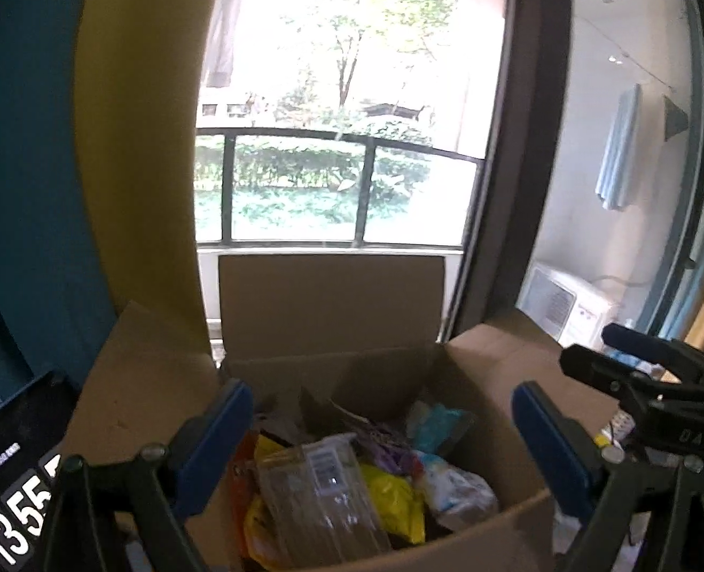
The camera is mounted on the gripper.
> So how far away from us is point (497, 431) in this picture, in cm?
About 29.0 cm
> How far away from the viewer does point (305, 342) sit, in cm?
About 35.4 cm
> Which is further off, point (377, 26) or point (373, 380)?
Point (377, 26)
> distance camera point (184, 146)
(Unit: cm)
About 19.3 cm
